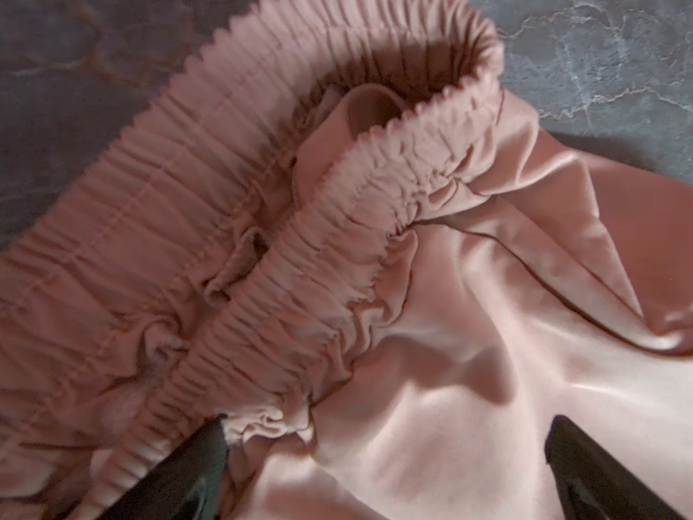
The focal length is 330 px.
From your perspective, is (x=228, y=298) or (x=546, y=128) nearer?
(x=228, y=298)

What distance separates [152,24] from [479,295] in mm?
129

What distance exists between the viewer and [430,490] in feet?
0.367

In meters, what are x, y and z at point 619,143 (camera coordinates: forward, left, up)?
(0.145, -0.136, 0.054)

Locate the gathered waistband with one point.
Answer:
(366, 186)

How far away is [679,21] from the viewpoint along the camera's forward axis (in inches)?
5.99

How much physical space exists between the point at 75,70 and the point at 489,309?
0.469ft

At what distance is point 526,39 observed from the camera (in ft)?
0.423

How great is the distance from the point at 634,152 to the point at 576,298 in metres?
0.089

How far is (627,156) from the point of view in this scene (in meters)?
0.147

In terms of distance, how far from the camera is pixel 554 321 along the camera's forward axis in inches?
4.89

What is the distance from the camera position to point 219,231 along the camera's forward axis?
10.4 cm

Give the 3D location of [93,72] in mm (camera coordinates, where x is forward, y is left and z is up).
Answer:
(95, 67, 47)

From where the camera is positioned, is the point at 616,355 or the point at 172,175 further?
the point at 616,355

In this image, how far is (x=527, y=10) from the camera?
0.420 ft

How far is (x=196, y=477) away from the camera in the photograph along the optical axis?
8.6 centimetres

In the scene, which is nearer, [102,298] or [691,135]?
[102,298]
